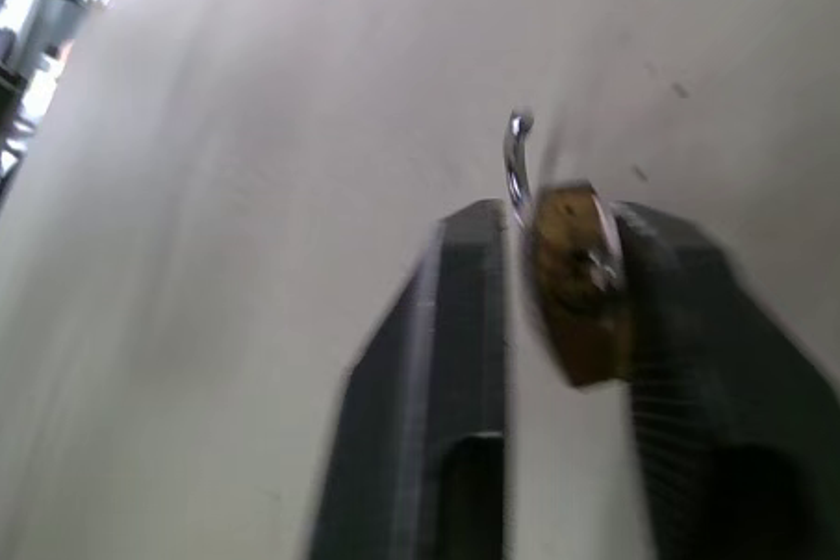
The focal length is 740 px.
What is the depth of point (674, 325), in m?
0.07
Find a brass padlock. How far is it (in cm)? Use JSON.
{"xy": [575, 275], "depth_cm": 8.9}
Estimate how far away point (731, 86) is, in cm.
11.5
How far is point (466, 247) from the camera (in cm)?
8.3
